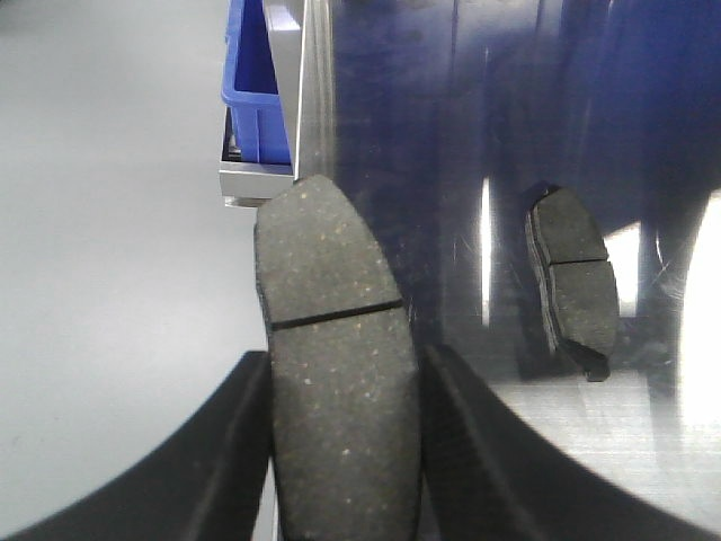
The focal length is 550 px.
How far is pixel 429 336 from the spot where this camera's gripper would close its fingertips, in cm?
18.7

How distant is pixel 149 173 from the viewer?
4.245 ft

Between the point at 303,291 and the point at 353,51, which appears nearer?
the point at 303,291

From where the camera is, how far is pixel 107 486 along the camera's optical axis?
6.9 cm

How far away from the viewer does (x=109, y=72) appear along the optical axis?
4.727ft

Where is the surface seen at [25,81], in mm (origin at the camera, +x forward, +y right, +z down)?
(1428, -812, -420)

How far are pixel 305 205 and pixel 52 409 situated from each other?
3.609 ft

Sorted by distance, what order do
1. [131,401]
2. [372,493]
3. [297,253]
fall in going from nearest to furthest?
[372,493]
[297,253]
[131,401]

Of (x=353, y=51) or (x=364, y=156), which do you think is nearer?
(x=364, y=156)

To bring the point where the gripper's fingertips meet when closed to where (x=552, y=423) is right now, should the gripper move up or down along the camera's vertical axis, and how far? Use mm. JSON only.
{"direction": "down", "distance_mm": 57}

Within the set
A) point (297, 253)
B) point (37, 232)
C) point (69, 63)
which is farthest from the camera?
point (69, 63)

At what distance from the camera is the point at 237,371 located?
0.103 m

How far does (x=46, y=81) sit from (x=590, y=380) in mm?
1521

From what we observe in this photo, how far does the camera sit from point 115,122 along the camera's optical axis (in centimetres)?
136.1

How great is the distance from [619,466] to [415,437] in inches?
7.85

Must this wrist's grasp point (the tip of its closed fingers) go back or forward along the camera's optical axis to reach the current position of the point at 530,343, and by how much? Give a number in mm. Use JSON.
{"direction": "forward", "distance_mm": 178}

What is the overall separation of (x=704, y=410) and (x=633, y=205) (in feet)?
0.402

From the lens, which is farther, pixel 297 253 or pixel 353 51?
pixel 353 51

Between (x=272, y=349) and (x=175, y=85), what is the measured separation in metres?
1.434

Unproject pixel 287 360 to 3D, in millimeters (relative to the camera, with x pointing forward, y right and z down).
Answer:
(115, -12, 23)

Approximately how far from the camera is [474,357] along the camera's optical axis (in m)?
0.294

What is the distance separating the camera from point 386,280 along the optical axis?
126 mm

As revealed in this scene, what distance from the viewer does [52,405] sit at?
1052 millimetres

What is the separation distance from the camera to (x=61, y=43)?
4.883 ft

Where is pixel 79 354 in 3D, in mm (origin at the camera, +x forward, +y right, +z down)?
(1102, -521, 209)

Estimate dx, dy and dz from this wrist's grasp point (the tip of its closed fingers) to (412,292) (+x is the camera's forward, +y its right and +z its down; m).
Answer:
(0.193, 0.037, -0.005)
